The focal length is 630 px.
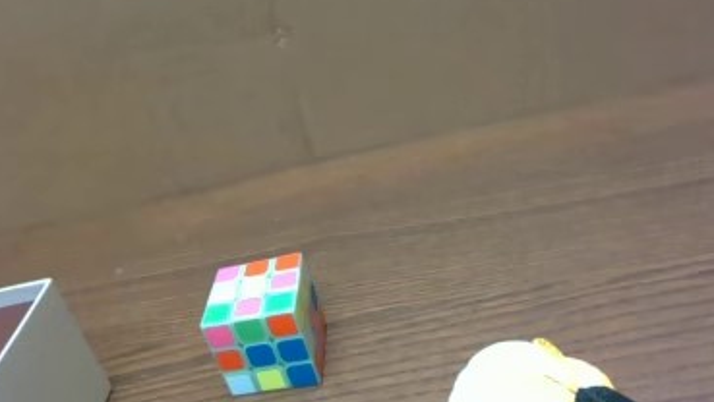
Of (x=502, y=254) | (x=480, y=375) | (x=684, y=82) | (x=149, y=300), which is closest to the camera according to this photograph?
(x=480, y=375)

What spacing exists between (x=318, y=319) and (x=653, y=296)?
185 mm

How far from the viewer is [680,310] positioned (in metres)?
0.355

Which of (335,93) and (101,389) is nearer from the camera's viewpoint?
(101,389)

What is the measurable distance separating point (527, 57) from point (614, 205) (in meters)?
0.186

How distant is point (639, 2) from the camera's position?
1.838 feet

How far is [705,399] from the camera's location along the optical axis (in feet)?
0.997

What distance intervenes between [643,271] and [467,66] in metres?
0.265

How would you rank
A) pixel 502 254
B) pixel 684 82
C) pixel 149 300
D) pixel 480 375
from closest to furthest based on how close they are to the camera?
pixel 480 375
pixel 502 254
pixel 149 300
pixel 684 82

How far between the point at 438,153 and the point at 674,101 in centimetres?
19.3

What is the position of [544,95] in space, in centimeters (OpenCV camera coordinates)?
(16.7, -9.6, 59.9)

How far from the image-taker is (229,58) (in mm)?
581

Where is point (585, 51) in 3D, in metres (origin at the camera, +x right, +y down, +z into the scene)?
(0.195, -0.131, 0.580)

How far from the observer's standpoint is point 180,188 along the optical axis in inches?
25.49

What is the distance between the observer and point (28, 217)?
667mm

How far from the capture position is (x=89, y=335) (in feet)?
1.501

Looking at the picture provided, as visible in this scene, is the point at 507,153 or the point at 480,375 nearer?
the point at 480,375

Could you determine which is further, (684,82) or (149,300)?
(684,82)

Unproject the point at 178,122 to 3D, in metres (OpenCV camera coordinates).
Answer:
(-0.179, -0.079, 0.611)

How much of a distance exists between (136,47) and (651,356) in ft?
1.582

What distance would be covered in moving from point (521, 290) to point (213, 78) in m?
0.350

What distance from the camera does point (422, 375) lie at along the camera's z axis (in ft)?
1.154

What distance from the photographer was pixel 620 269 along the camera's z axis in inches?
15.45
